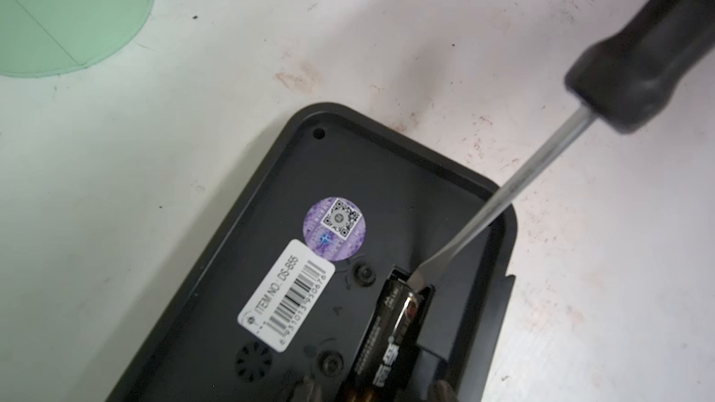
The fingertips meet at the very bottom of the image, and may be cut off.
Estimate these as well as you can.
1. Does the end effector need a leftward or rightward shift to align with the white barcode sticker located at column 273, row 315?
Left.
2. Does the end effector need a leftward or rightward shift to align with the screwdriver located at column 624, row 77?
Right.
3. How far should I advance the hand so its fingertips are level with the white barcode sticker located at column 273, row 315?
About 1.8 cm.
